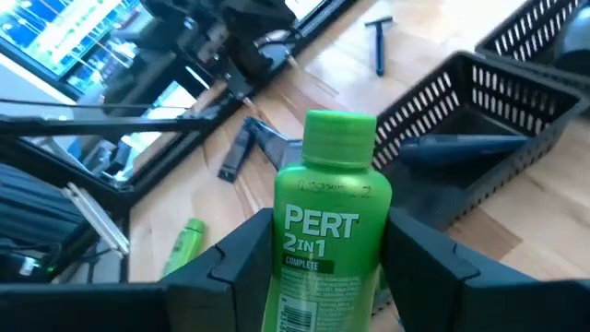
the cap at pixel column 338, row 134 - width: 2 cm
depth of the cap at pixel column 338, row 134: 9 cm
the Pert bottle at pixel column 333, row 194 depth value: 8 cm
